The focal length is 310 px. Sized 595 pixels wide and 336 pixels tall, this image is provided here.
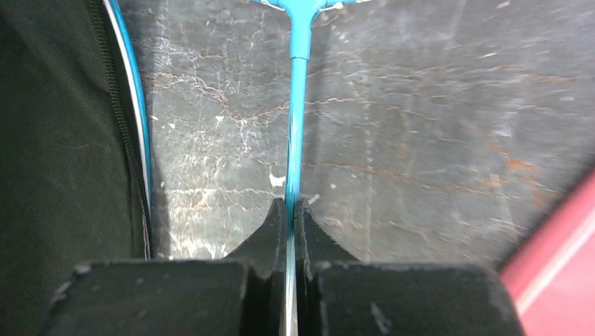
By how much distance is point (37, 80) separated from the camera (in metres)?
0.164

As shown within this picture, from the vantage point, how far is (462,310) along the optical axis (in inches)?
1.22

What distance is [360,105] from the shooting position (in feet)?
0.554

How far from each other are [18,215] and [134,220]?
0.064 m

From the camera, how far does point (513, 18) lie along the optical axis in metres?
0.167

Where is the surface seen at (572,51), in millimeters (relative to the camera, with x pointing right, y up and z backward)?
(150, 64, -169)

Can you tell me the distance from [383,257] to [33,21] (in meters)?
0.228

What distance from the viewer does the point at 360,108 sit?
16.9 centimetres

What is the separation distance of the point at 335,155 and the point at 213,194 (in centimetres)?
7.1

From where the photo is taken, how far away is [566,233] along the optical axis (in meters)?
0.160

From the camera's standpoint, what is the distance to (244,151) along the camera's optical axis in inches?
6.67

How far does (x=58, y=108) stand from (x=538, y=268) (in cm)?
26.8

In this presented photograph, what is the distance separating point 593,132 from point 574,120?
0.043ft

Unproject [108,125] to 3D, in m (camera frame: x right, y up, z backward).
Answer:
(-0.103, 0.023, -0.166)

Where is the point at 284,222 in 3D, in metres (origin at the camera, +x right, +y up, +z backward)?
(-0.005, -0.020, -0.111)

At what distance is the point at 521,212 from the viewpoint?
175 millimetres

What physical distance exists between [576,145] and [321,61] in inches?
5.91

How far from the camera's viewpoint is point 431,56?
16.8 centimetres
